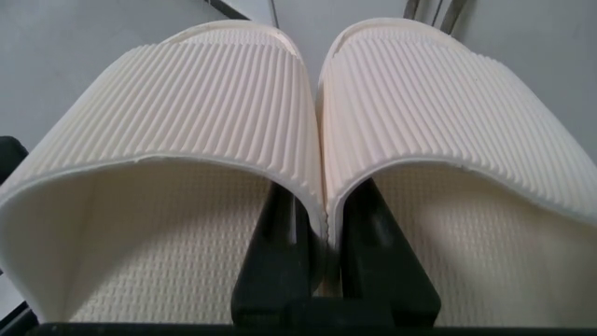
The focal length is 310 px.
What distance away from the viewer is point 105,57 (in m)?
1.249

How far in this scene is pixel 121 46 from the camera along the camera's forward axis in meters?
1.270

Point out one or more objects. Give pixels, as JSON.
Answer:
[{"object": "white slippers", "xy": [205, 121]}]
